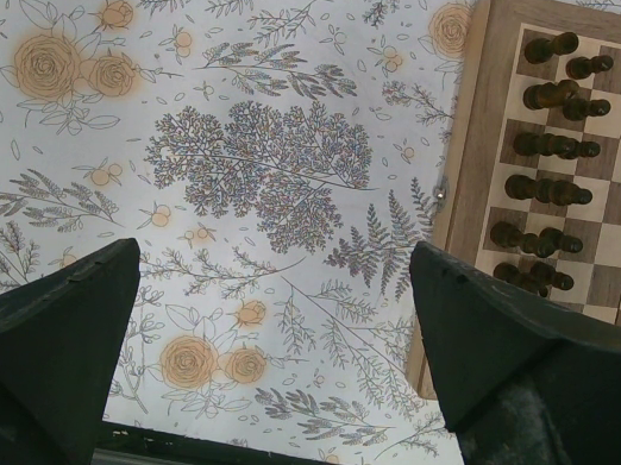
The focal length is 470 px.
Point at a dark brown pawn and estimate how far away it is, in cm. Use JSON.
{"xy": [544, 95], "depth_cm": 29.7}
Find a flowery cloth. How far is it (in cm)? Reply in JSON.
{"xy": [213, 80], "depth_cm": 31.1}
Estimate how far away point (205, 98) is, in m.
0.311
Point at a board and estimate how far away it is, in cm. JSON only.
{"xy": [613, 272], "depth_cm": 33.9}
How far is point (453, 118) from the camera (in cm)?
33.5
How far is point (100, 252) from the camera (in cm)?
12.8
